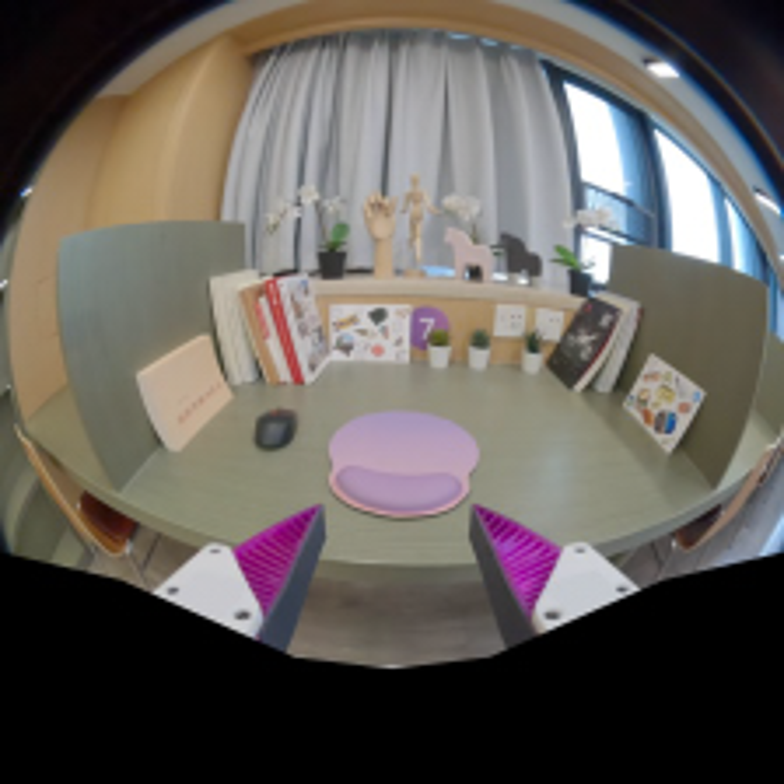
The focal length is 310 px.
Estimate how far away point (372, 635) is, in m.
0.782
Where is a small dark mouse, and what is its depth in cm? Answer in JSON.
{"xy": [274, 432], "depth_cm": 46.0}
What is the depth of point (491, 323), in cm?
77.6
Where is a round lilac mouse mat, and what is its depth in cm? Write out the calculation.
Location: (404, 460)
Opposite edges: (330, 463), (474, 463)
Apparent size = 474 - 330 = 144 px
Actual size ~ 20.9 cm
Distance = focal length * actual size / apparent size = 310 * 20.9 / 144 = 45.0 cm
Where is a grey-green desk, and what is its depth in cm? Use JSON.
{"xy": [526, 449], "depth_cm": 46.2}
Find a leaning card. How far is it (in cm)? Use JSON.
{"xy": [180, 390], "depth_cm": 46.6}
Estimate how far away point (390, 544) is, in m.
0.309
